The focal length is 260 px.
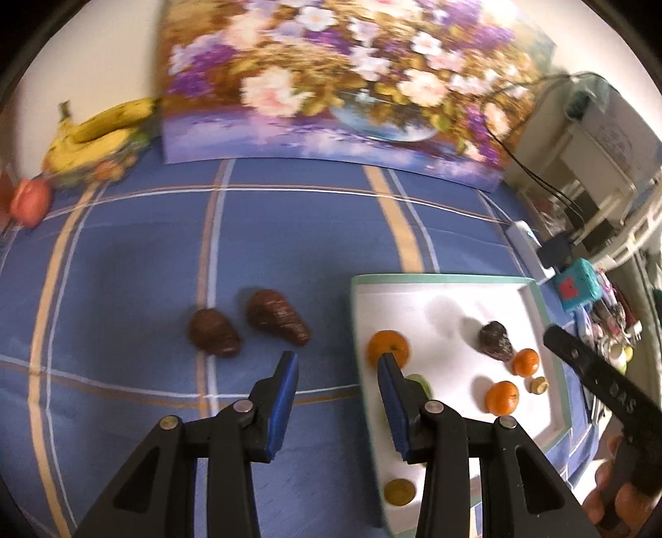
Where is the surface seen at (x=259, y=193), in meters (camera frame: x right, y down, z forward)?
(-0.088, -0.115, 0.273)

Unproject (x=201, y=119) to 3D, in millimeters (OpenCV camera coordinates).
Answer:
(-172, -222, 240)

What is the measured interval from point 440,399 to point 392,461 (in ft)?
0.244

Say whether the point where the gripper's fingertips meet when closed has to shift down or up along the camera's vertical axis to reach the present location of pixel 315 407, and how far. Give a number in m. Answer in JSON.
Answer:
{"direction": "down", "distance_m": 0.059}

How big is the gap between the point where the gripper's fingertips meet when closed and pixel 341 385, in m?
0.083

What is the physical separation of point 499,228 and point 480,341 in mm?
254

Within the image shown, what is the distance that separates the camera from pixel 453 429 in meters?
0.061

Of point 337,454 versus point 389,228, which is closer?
point 337,454

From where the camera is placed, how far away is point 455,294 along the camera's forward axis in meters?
0.271

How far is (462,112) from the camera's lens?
0.943 feet

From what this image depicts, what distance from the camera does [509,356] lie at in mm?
231

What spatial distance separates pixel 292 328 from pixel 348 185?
0.700ft

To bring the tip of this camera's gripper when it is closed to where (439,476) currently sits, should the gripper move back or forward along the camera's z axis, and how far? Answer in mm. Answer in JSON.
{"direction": "back", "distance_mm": 86}

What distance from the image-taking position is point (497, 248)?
1.129 feet

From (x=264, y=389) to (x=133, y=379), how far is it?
168 mm

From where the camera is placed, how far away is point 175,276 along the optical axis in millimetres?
205

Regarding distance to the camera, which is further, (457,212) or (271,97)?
(457,212)

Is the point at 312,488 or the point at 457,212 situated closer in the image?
the point at 312,488

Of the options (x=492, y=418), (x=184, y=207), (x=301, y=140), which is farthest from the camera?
(x=301, y=140)

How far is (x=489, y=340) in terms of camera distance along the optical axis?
229 millimetres

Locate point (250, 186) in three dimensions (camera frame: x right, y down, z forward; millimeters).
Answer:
(-102, -127, 276)

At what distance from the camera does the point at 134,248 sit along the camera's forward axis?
0.205m

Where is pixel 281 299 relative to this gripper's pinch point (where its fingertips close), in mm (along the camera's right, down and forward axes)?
(-41, -28, 66)

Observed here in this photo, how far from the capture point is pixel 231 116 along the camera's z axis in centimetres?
24.9

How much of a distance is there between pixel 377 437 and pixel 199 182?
0.337 m

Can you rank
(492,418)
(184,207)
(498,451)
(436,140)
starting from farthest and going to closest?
(436,140), (184,207), (492,418), (498,451)

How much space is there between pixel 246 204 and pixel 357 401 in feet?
0.761
